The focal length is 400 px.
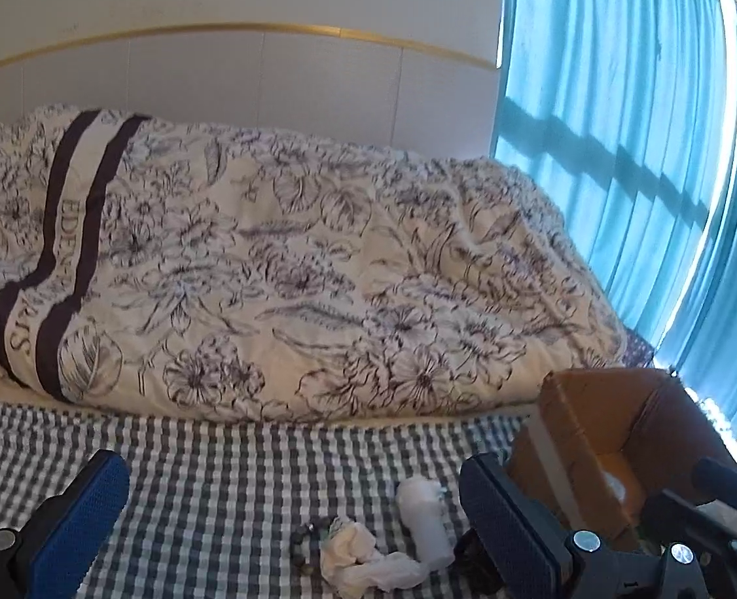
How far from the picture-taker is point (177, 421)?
1.365 feet

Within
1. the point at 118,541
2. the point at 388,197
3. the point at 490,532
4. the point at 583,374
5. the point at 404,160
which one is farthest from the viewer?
the point at 404,160

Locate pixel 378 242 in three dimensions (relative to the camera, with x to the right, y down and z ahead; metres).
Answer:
(0.018, -0.093, 0.661)

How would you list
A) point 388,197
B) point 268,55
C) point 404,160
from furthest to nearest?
1. point 268,55
2. point 404,160
3. point 388,197

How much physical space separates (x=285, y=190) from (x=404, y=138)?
2.063 ft

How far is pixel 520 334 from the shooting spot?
558 millimetres

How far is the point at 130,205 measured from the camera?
59.7cm

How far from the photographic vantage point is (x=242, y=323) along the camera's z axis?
0.494 meters

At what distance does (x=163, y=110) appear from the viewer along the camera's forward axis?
0.977 metres

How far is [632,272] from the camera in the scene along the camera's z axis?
1.727 metres

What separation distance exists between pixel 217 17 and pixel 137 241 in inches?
30.94

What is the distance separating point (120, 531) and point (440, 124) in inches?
49.95

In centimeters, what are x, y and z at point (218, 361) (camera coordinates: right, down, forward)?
(-17.4, 7.2, 44.5)

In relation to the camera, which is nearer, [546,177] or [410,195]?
[410,195]

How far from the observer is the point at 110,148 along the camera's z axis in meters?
0.608

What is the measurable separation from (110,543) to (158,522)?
0.183 feet

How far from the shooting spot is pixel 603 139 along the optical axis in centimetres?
134.0

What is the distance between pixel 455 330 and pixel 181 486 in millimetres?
397

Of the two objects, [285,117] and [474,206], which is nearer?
[474,206]

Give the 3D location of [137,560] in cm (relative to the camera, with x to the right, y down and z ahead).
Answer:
(-20.2, 23.8, 26.7)

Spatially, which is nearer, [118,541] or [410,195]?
[118,541]

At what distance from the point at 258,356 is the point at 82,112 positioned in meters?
0.654

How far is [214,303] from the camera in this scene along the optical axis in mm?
525
